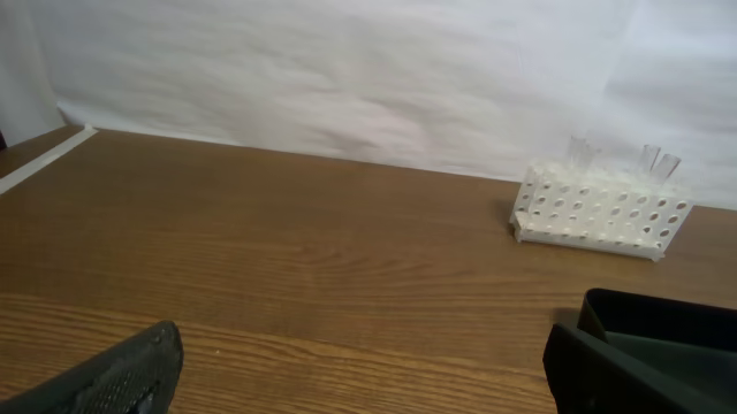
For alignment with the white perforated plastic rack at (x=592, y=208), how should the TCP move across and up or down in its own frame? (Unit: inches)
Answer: right: 10.5 inches / down: 4.8 inches
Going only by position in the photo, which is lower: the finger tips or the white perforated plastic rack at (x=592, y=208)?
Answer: the finger tips
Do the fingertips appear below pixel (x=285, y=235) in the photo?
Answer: yes
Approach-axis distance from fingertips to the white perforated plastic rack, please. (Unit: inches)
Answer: 13.0 inches
